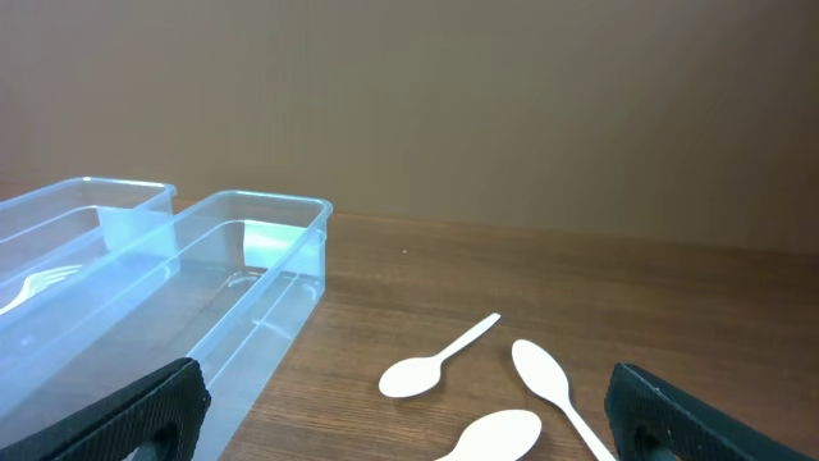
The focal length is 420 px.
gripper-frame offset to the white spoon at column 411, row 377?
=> 0.1 inches to the right, 7.0 inches down and 7.3 inches forward.
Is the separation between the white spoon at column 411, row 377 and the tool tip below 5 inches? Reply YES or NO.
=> NO.
